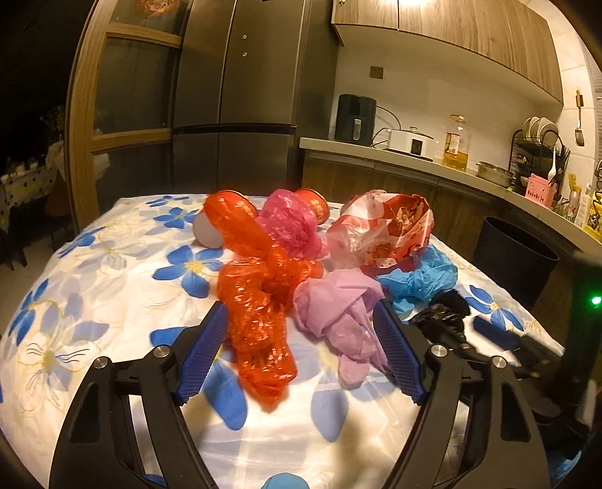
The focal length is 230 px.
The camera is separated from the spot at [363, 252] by 23.7 cm.
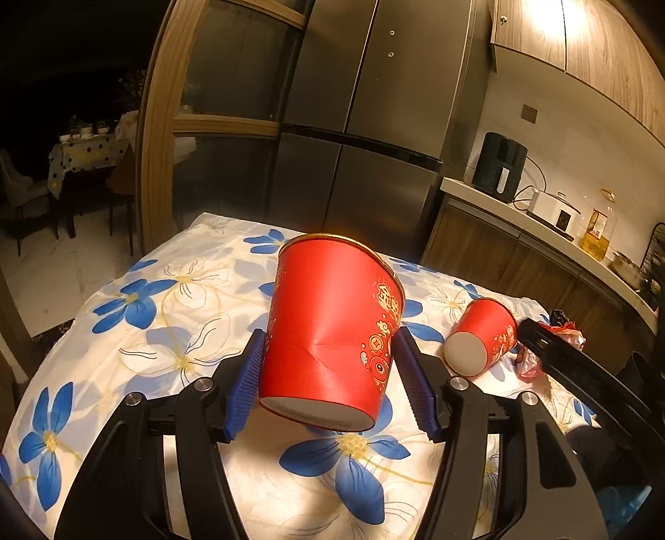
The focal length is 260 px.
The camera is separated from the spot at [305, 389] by 8.1 cm.
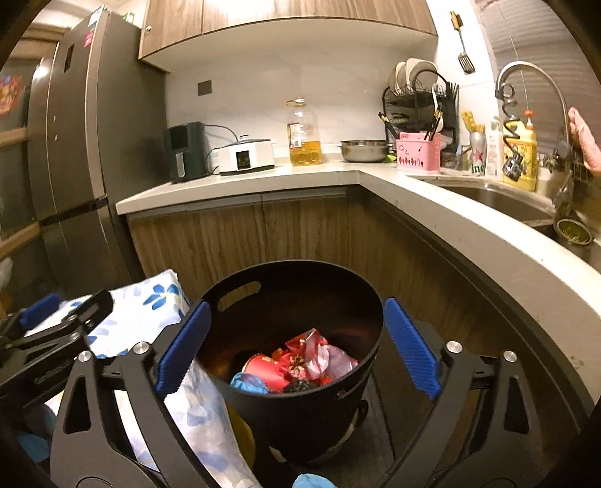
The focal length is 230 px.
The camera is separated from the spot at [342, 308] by 32.7 cm.
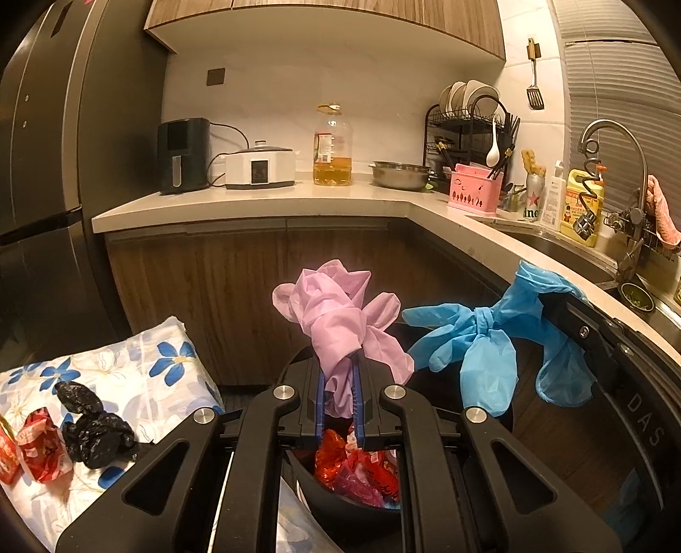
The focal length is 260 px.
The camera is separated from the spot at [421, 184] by 103.5 cm.
